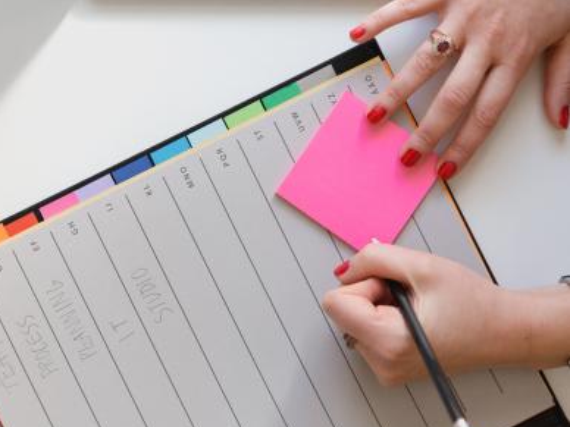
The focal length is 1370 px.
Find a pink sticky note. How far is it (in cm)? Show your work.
Pixel: (357, 176)
Edge pixels: (313, 138), (406, 220)
Apparent size = √((406 - 313)² + (220 - 138)²) = 124 px
Real size ≈ 7.6 cm
Distance from the camera = focal length · real size / apparent size = 1370 · 7.6 / 124 = 84.0 cm
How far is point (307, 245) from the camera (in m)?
0.84
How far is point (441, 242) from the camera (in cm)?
83.6
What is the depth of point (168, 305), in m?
0.83
